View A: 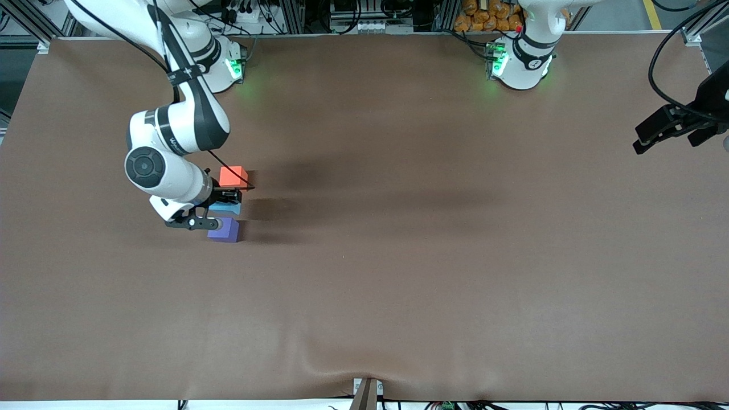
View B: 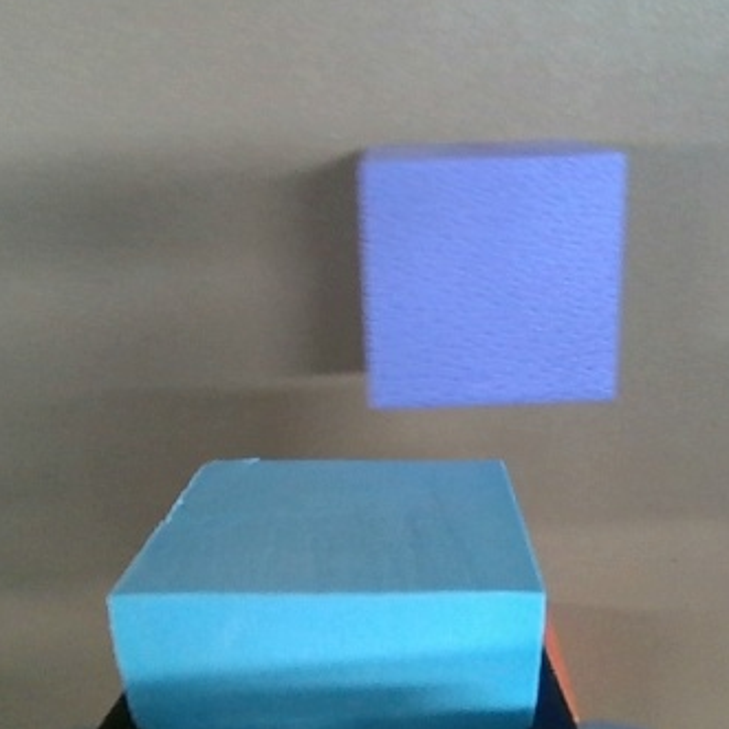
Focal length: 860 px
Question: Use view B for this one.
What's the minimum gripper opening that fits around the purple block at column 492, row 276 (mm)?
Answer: 59

